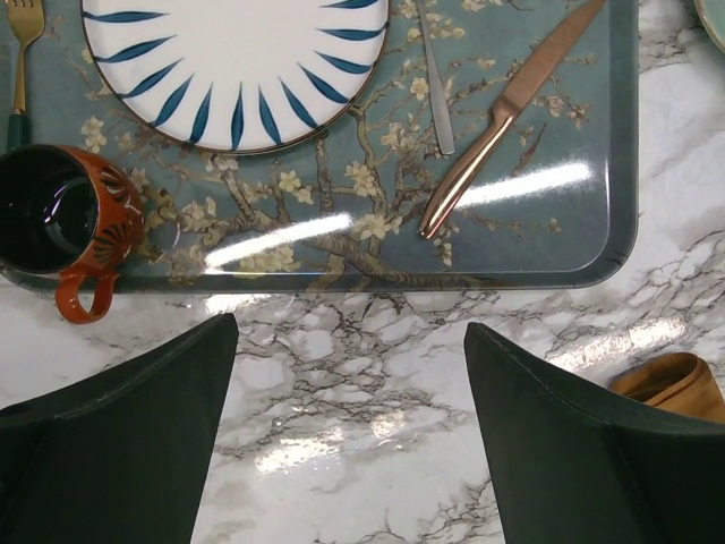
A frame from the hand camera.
Knock the orange mug near (x=62, y=215) into the copper knife near (x=510, y=113): which way does the copper knife near (x=510, y=113) go on camera, right or left?
right
The arm nudges the copper knife near (x=510, y=113) directly toward the orange mug near (x=62, y=215). In which image direction does the copper knife near (x=510, y=113) move, left or right?
left
If the image is covered over from the bottom upward, is the copper knife near (x=510, y=113) hidden before the orange mug near (x=62, y=215)?
no
Which of the orange mug near (x=62, y=215) or the copper knife near (x=510, y=113) leaves more empty space between itself and the top of the image?
the orange mug
